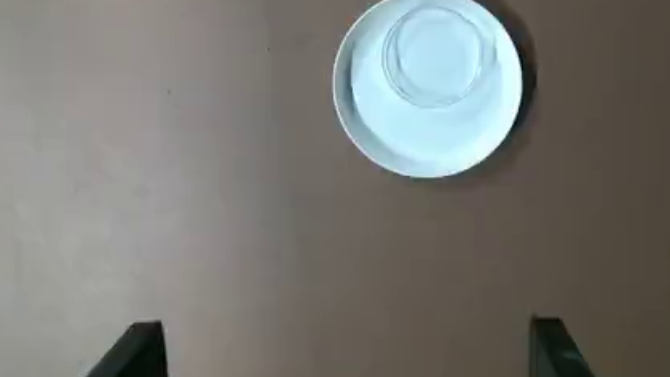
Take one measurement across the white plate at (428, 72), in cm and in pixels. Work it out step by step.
Actual span ≈ 18.5 cm
Opposite edges: (334, 83), (522, 83)
Span in pixels = 522 - 334 = 188 px
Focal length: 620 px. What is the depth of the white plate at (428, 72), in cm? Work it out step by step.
Distance from the camera = focal length × actual span / span in pixels = 620 × 18.5 / 188 = 61.0 cm
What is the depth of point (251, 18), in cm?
62.4
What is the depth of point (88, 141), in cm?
65.2
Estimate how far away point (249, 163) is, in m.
0.64
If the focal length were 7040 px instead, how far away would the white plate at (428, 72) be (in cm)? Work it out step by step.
Distance from the camera = focal length × actual span / span in pixels = 7040 × 18.5 / 188 = 692.8 cm
